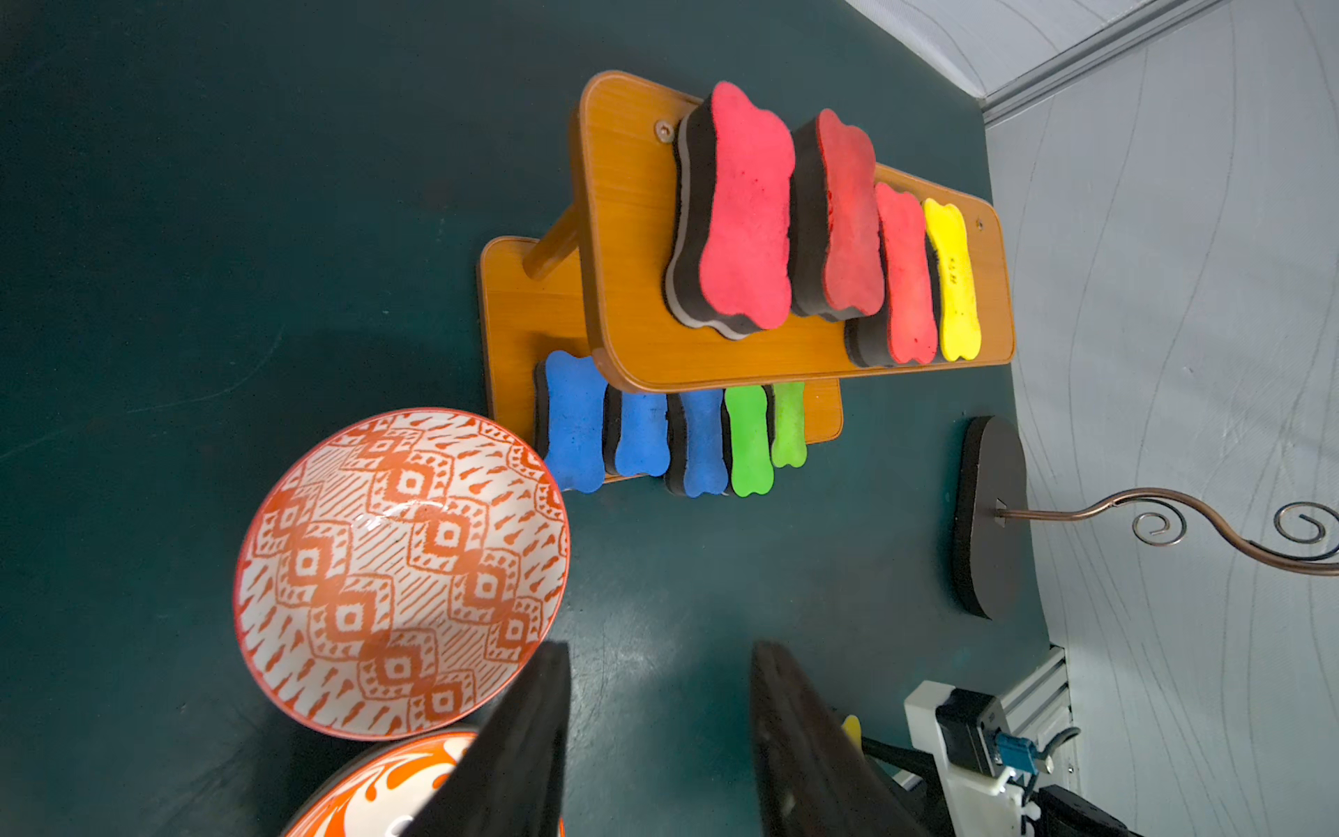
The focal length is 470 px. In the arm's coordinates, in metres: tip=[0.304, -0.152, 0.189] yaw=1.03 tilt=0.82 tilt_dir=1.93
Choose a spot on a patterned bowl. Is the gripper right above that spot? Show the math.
Patterned bowl: pixel (402, 565)
Going straight down, the gripper lands at: (477, 559)
Gap right in the picture ≈ -0.031 m
Gap up in the picture ≈ 0.000 m
Picture right, in the arm's axes = (cos(yaw), sin(yaw)) = (cos(1.03), sin(1.03)) = (0.515, 0.857)
Picture up, in the arm's axes = (-sin(yaw), cos(yaw)) = (-0.857, 0.515)
Move = gap right × picture right + gap up × picture up = -0.031 × (0.515, 0.857) + 0.000 × (-0.857, 0.515) = (-0.016, -0.027) m
Target = tip + move = (0.304, -0.152) + (-0.016, -0.027) = (0.288, -0.179) m
Length of the move = √((-0.016)² + (-0.027)²) = 0.031 m
Lined up (within 0.02 m)? 0.031 ≥ 0.02, so no
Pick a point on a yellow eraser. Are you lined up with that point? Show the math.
Yellow eraser: pixel (959, 326)
Going straight down, the gripper lands at: (477, 559)
Gap right in the picture ≈ 0.168 m
Gap up in the picture ≈ 0.099 m
Picture right, in the arm's axes = (cos(yaw), sin(yaw)) = (cos(1.03), sin(1.03)) = (0.515, 0.857)
Picture up, in the arm's axes = (-sin(yaw), cos(yaw)) = (-0.857, 0.515)
Move = gap right × picture right + gap up × picture up = 0.168 × (0.515, 0.857) + 0.099 × (-0.857, 0.515) = (0.002, 0.195) m
Target = tip + move = (0.304, -0.152) + (0.002, 0.195) = (0.306, 0.043) m
Length of the move = √(0.002² + 0.195²) = 0.195 m
Lined up (within 0.02 m)? 0.195 ≥ 0.02, so no
